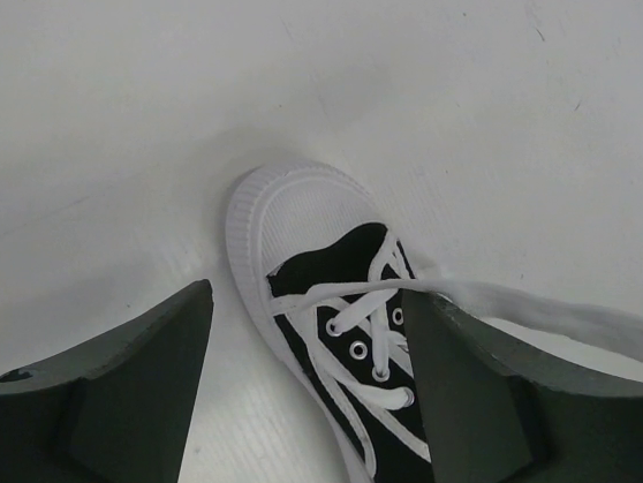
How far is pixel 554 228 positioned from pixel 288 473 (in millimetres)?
269

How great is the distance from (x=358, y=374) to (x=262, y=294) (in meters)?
0.059

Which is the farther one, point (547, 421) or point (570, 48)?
point (570, 48)

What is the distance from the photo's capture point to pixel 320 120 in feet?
0.904

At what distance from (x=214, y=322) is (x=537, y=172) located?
0.273 metres

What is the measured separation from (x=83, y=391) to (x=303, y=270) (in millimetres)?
156

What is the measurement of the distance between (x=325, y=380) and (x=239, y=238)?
8.1 centimetres

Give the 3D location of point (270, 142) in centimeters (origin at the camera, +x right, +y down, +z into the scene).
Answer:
(-3.0, -5.7, 26.0)

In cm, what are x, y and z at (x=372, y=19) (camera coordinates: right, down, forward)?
(3.4, -14.8, 29.9)

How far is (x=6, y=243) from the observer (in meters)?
0.202

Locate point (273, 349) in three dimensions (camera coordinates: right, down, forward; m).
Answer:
(-0.026, 0.059, 0.240)

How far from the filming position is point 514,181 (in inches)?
13.52

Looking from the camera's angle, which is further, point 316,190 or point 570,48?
point 570,48

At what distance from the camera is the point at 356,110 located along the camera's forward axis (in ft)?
0.944

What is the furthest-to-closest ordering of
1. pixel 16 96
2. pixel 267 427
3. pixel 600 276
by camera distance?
pixel 600 276 > pixel 267 427 > pixel 16 96

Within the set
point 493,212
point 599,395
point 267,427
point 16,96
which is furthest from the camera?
point 493,212

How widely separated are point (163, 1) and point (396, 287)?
19.9 centimetres

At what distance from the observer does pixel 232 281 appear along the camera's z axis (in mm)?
244

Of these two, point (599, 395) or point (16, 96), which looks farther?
point (16, 96)

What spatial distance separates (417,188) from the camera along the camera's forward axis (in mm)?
303

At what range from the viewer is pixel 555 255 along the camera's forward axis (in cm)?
35.6

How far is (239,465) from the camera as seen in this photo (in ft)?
0.786

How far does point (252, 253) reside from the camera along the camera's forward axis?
215 millimetres
